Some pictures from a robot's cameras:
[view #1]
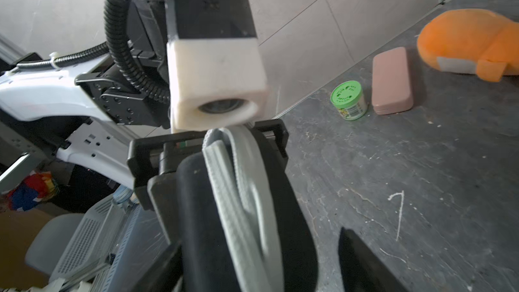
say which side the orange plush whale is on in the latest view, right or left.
right
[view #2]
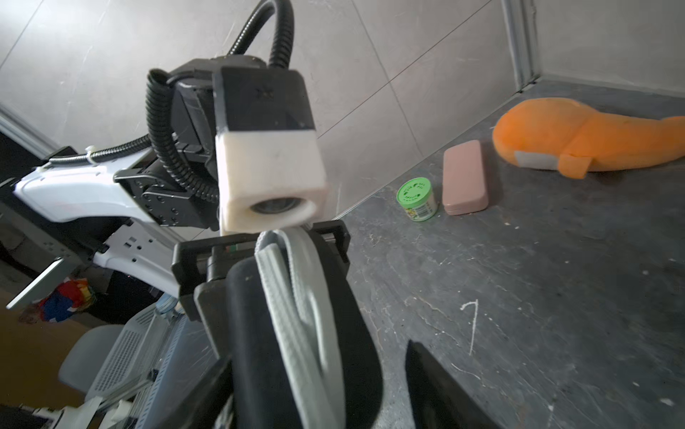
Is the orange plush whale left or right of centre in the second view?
right
